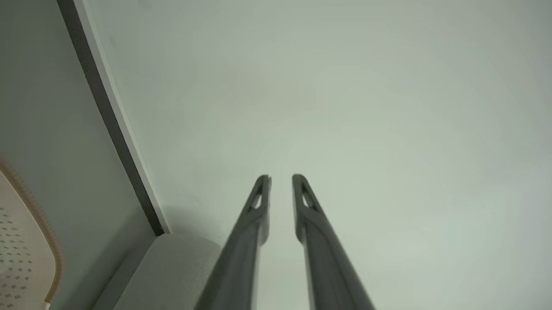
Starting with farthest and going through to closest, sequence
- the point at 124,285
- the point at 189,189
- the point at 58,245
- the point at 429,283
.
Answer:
1. the point at 429,283
2. the point at 189,189
3. the point at 124,285
4. the point at 58,245

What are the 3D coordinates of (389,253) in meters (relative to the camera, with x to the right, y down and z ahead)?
(0.460, 0.367, 0.839)

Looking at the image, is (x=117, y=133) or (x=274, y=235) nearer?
(x=117, y=133)

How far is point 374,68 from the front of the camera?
49.7 cm

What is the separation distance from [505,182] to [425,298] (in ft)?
2.338

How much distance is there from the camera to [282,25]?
458 mm

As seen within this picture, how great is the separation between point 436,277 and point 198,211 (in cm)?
106.7

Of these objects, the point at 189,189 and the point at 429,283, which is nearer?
the point at 189,189

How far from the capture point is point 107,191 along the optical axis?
0.602m

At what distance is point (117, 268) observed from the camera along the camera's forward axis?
25.11 inches

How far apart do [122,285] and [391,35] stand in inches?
36.59

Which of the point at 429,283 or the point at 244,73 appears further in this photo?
the point at 429,283

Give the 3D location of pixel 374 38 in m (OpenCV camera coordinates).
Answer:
(0.222, -0.282, 0.465)

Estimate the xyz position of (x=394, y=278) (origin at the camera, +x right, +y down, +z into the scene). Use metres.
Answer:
(0.534, 0.521, 0.924)

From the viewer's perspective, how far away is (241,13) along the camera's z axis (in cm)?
44.9

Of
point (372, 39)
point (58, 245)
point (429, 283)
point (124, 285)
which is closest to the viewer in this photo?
point (58, 245)

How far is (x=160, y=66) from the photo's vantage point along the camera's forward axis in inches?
20.20

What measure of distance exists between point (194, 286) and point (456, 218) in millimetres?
883

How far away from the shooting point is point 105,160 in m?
0.596

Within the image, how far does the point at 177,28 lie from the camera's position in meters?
0.468

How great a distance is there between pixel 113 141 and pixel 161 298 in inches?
18.42

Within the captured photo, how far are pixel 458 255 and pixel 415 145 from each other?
1.943 ft

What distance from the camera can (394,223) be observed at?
2.478 ft
